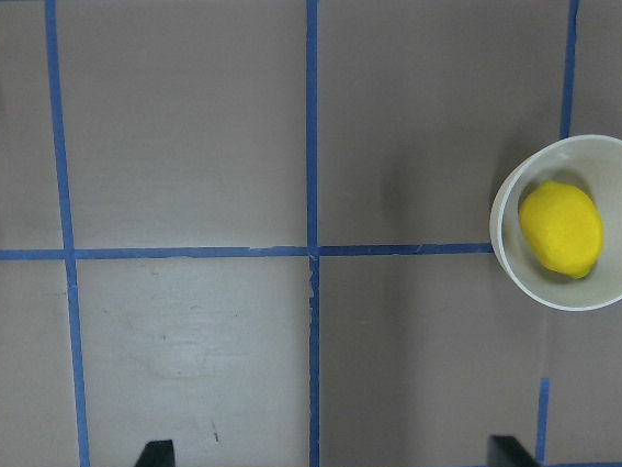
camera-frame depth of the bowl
18.1 inches.

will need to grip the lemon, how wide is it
3.2 inches.

